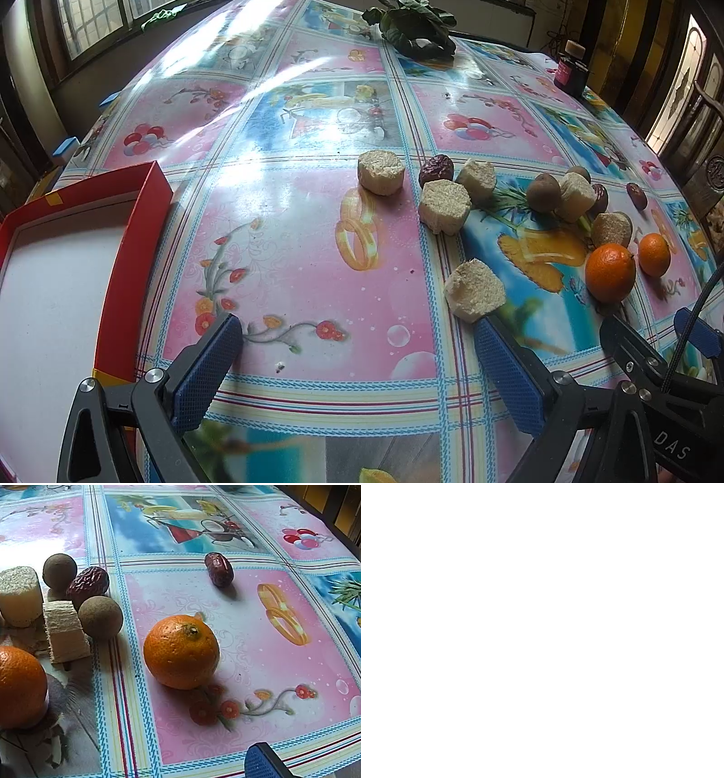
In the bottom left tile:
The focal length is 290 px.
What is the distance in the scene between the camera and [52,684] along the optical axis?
12.3 centimetres

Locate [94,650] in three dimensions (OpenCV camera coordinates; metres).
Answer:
(-0.043, 0.009, 0.140)

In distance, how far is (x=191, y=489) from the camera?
32.5 cm

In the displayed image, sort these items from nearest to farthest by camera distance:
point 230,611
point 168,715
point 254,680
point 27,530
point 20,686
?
1. point 20,686
2. point 168,715
3. point 254,680
4. point 230,611
5. point 27,530

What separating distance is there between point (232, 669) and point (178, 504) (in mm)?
207

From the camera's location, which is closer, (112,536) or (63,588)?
(63,588)

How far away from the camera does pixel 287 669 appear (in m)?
0.153

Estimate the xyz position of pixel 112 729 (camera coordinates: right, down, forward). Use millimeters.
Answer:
(-28, 42, 114)

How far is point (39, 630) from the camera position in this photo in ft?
0.473

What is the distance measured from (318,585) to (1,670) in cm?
23.2

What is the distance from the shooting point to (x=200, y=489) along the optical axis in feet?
1.087

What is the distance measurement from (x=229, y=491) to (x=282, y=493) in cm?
8.3

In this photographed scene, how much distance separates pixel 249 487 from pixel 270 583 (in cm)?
23.2

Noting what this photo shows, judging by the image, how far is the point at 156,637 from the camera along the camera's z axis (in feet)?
0.399

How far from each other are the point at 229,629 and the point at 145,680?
61 mm

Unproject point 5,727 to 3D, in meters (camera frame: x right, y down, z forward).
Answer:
(-0.069, 0.038, 0.095)

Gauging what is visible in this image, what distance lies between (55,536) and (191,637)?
0.519ft

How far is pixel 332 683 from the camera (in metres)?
0.152

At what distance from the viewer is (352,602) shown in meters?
0.214

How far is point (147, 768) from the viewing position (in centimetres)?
10.6

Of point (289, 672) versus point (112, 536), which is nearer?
point (289, 672)

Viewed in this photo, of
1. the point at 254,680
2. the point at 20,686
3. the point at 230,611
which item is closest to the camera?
the point at 20,686

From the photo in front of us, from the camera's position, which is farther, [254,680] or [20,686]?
[254,680]
